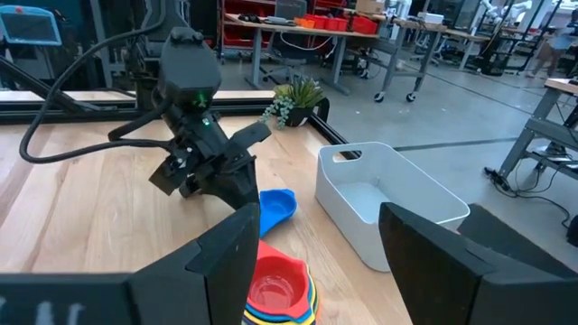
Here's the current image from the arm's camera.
Does the basket near (368, 181) appear on the right-hand side relative to the gripper?
Yes.
From the tips of the fingers, how far forward along the approach axis is the basket near (368, 181) in cm? Just the number.
38.3
